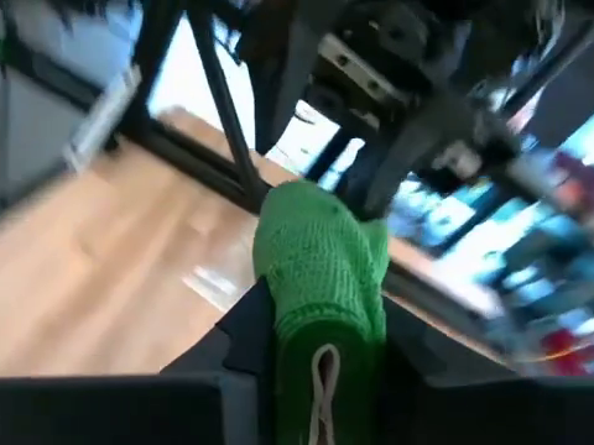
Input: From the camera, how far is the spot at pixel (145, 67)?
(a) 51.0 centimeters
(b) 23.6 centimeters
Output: a
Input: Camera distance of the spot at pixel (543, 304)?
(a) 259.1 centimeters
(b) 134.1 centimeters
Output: a
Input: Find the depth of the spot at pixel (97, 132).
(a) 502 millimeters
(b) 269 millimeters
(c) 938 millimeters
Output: a
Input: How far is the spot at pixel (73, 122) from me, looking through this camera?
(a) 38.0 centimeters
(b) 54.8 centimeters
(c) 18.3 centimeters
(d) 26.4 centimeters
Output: b
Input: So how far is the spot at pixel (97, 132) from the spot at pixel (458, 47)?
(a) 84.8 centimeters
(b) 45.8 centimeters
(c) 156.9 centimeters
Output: b
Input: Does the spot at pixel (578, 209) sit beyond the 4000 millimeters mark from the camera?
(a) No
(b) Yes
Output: a
